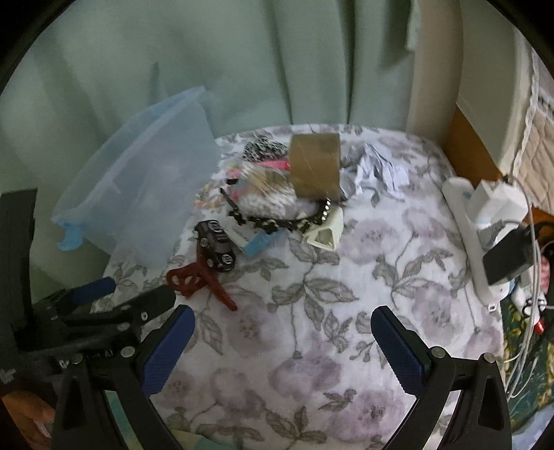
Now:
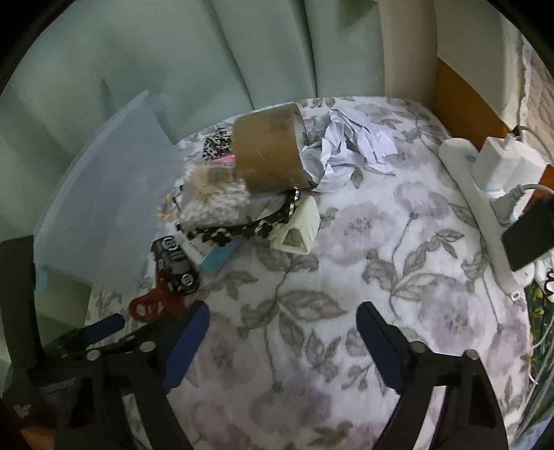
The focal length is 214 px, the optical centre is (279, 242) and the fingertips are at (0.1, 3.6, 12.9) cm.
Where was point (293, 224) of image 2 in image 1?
[326, 226]
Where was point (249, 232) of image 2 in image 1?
[292, 227]
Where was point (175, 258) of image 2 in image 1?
[219, 239]
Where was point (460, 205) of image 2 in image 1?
[452, 231]
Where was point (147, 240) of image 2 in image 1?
[179, 222]
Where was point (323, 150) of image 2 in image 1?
[358, 175]
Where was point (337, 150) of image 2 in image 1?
[367, 176]
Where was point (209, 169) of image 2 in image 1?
[265, 171]
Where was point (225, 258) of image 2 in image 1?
[264, 245]
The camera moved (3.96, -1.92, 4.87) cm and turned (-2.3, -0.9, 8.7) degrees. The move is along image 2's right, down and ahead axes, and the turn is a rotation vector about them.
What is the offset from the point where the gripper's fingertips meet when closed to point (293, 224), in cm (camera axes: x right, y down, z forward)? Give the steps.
Same point in image 1: (326, 226)
Lens distortion: small
Corrected for the turn = (326, 226) rotated by (2.3, 0.9, -8.7) degrees = (326, 210)
Shift in x = 326 - 293 = 33 px
Pixels from centre = 326 - 279 = 47 px
Depth = (focal length * move right - pixels from centre * move ahead) / shift = (214 * 3.96 - 47 * 4.87) / 33 = (847.44 - 228.89) / 33 = 618.55 / 33 = 18.7 cm
Right of the camera = (x - centre x) * depth / focal length = (293 - 279) * 18.7 / 214 = 1.2 cm
Down from the camera = (y - centre y) * depth / focal length = (224 - 242) * 18.7 / 214 = -1.6 cm
From the fingertips = (right, down, depth) - fingertips = (1.2, -1.6, 18.7) - (0.1, 3.6, 12.9) = (1.1, -5.2, 5.8) cm
Between the fingers? no
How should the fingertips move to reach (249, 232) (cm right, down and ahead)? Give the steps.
Same point in image 1: (292, 227)
Lens distortion: small
Corrected for the turn = (292, 227) rotated by (2.3, 0.9, -8.7) degrees = (292, 216)
Shift in x = 292 - 249 = 43 px
Pixels from centre = 292 - 279 = 13 px
Depth = (focal length * move right - pixels from centre * move ahead) / shift = (214 * 3.96 - 13 * 4.87) / 43 = (847.44 - 63.31) / 43 = 784.13 / 43 = 18.2 cm
Right of the camera = (x - centre x) * depth / focal length = (249 - 279) * 18.2 / 214 = -2.6 cm
Down from the camera = (y - centre y) * depth / focal length = (232 - 242) * 18.2 / 214 = -0.9 cm
From the fingertips = (right, down, depth) - fingertips = (-2.6, -0.9, 18.2) - (0.1, 3.6, 12.9) = (-2.7, -4.5, 5.3) cm
Between the fingers? no
